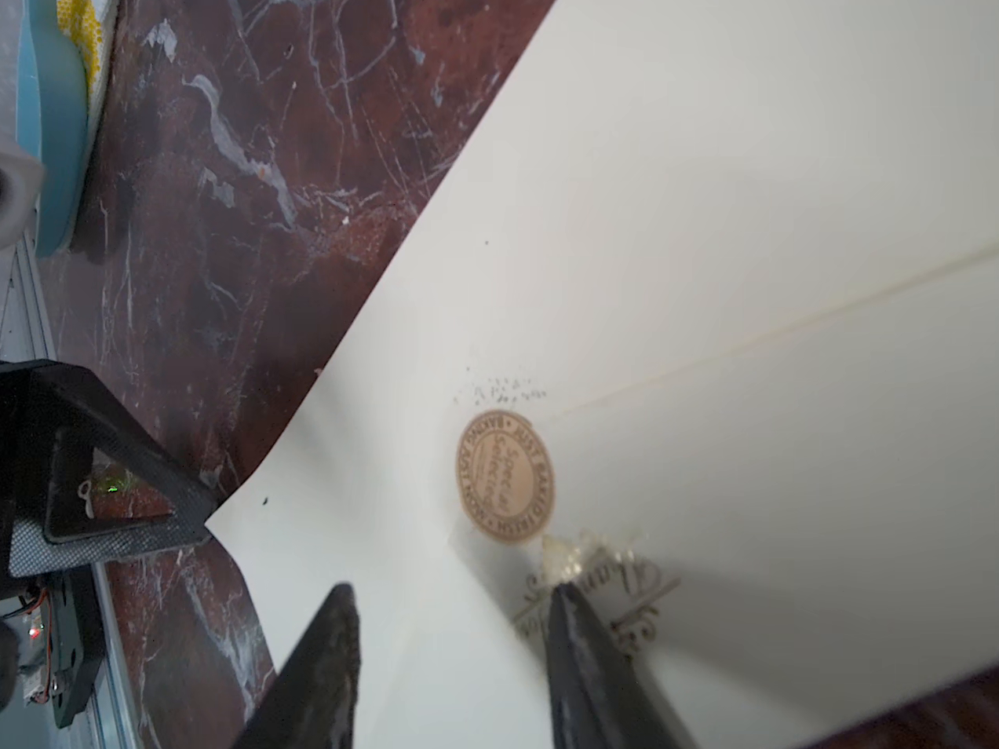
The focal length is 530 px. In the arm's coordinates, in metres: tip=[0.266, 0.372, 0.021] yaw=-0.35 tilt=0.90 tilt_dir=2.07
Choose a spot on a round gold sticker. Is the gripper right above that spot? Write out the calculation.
Round gold sticker: pixel (506, 485)
Where the gripper would land: (505, 580)
Gap right in the picture ≈ 0.000 m
Gap up in the picture ≈ 0.017 m
Picture right, in the arm's axes = (cos(yaw), sin(yaw)) = (cos(-0.35), sin(-0.35)) = (0.939, -0.343)
Picture up, in the arm's axes = (-sin(yaw), cos(yaw)) = (0.343, 0.939)
Move = gap right × picture right + gap up × picture up = 0.000 × (0.939, -0.343) + 0.017 × (0.343, 0.939) = (0.006, 0.016) m
Goal = tip + move = (0.266, 0.372) + (0.006, 0.016) = (0.272, 0.388) m
Distance to move = √(0.006² + 0.016²) = 0.017 m
Lined up (within 0.02 m)? 0.017 < 0.02, so yes
